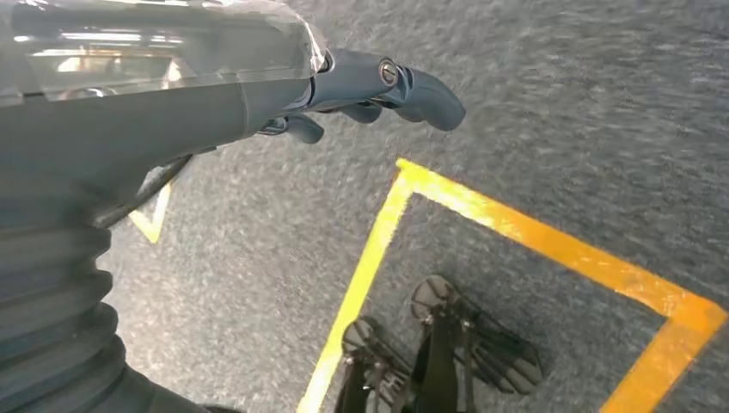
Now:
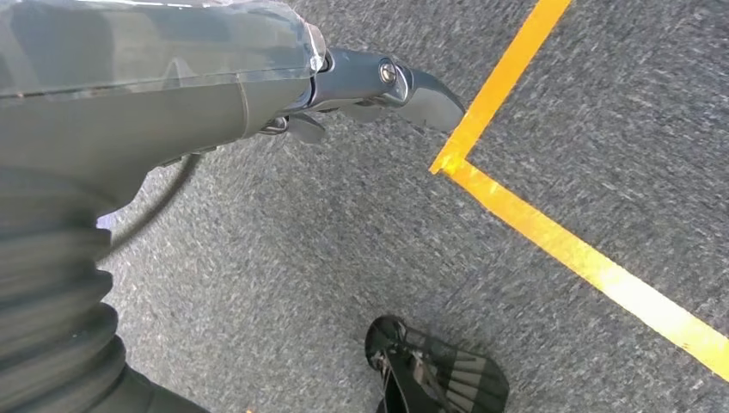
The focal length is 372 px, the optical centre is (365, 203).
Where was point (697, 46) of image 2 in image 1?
out of view
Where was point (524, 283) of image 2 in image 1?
[570, 293]
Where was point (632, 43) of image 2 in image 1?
out of view
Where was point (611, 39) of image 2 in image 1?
out of view
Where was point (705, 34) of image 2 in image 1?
out of view
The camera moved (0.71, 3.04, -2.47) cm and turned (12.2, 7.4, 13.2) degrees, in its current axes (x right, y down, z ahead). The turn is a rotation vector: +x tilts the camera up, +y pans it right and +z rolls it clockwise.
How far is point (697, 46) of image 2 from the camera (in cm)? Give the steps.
Same point in image 1: out of view, so can't triangulate
Depth by eye ≈ 28.6 cm
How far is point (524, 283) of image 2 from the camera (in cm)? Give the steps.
Same point in image 1: (570, 293)
Lens distortion: small
Without the rotation = (570, 293) rotated by (-12.2, -7.4, -13.2) degrees = (545, 328)
Shift in y = 328 - 283 = 45 px
Pixels from centre = 328 - 203 = 125 px
Depth = (focal length × move down - pixels from centre × move ahead) / shift = (372 × 3.04 - 125 × (-2.47)) / 45 = (1130.88 - (-308.75)) / 45 = 1439.63 / 45 = 32.0 cm
